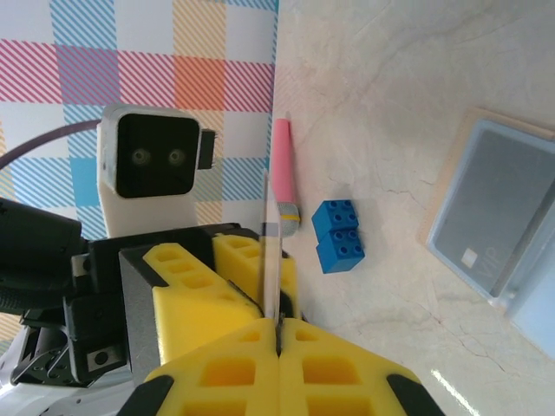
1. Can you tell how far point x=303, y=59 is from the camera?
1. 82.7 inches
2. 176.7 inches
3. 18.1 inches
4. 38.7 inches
3
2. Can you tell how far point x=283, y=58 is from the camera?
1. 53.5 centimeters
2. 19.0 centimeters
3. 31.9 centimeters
1
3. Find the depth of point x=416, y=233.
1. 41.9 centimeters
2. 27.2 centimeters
2
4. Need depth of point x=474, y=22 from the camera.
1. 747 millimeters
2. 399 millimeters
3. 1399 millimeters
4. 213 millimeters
4
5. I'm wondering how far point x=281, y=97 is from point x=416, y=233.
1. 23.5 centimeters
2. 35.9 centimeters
2
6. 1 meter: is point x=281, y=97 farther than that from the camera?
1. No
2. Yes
1
